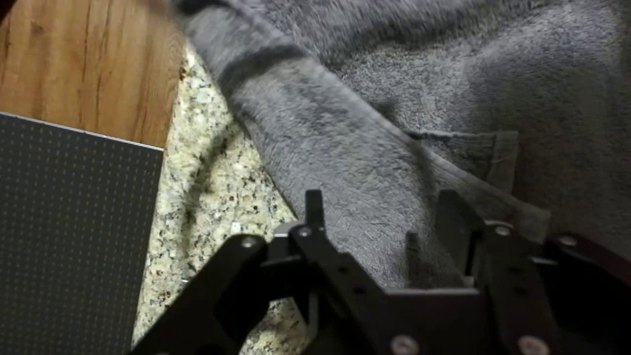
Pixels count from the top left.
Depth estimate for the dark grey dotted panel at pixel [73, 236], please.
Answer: Approx. 45.7in
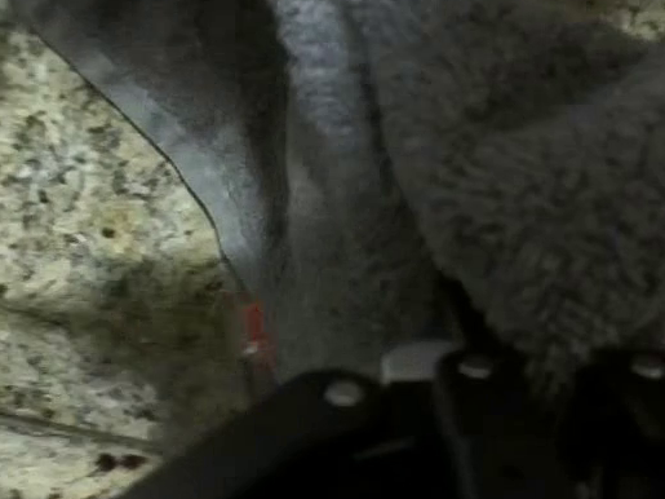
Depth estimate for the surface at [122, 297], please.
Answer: Approx. 18.4in
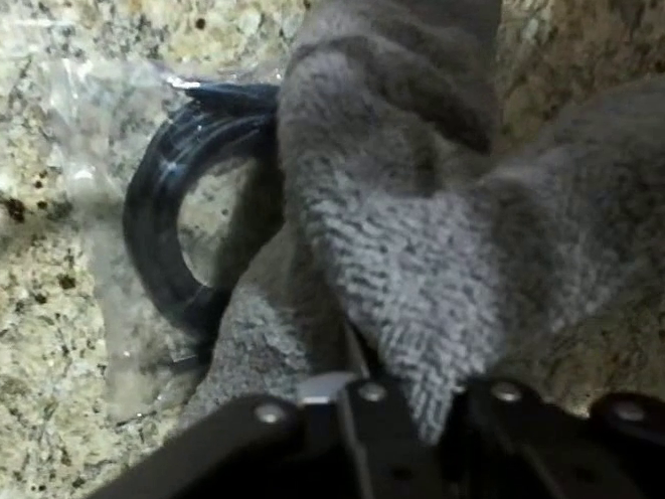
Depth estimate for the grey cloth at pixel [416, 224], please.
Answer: Approx. 5.8in
